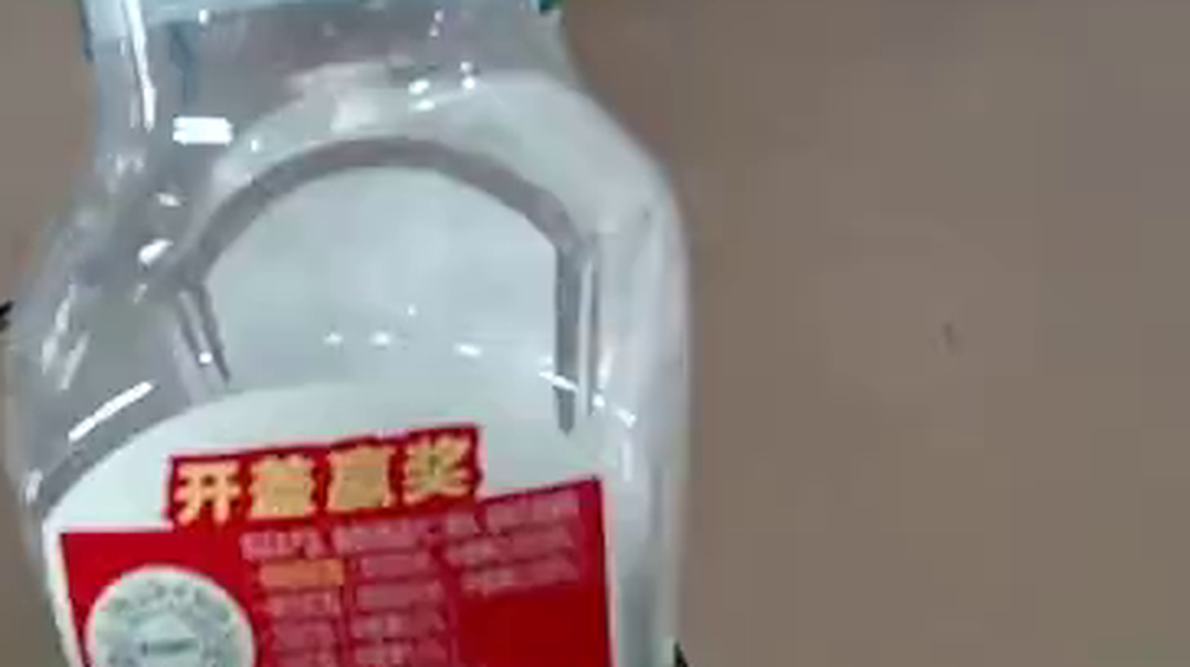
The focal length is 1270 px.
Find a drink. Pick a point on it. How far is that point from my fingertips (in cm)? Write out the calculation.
Where the fingertips would meet: at (448, 616), depth ≈ 15.6 cm
Drink: at (351, 168), depth ≈ 9.6 cm
Forward = object depth - fingertip depth = 9.6 - 15.6 = -6.0 cm
Right of the fingertips ≈ -0.4 cm
Down from the fingertips ≈ -5.5 cm
Distance = √(forward² + right² + down²) = √((-6.0)² + (-0.4)² + (-5.5)²) = 8.1 cm
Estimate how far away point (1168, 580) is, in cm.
48.9
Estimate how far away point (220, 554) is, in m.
0.09
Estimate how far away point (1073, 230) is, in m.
0.47
